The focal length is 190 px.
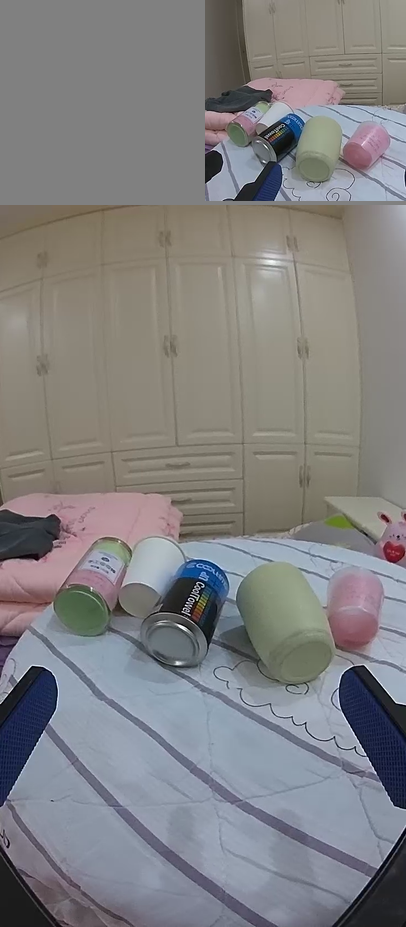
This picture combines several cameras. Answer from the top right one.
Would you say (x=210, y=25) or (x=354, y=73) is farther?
(x=210, y=25)

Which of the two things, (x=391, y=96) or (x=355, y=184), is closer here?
(x=355, y=184)

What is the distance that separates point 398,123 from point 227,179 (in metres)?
0.397

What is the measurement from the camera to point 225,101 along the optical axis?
4.018ft

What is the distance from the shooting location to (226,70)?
3.341m

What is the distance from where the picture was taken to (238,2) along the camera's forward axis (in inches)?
134.19

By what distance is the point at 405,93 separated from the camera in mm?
1938

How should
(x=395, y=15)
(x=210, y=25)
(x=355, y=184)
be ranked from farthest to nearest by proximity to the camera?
(x=210, y=25), (x=395, y=15), (x=355, y=184)

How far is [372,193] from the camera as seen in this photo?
9.54 inches

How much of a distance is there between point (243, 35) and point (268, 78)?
7.325 ft

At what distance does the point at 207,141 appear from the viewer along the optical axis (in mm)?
1121

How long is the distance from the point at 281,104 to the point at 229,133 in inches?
5.83

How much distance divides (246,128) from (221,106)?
841 millimetres

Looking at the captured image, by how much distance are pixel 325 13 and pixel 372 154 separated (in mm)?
1936

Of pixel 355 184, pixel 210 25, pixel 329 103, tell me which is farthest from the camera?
pixel 210 25

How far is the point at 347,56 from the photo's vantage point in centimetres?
201.7

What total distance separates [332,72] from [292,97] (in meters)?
0.939

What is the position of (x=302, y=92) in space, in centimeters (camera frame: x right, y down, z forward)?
(-2.2, -5.5, 138.4)

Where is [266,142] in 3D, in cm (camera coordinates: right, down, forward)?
(-7.1, 7.4, 33.7)

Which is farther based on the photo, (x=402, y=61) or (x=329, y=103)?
(x=402, y=61)

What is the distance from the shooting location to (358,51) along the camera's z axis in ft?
6.450

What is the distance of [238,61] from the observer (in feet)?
12.030

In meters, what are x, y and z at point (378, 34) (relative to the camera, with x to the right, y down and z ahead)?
(0.735, -0.708, 1.836)
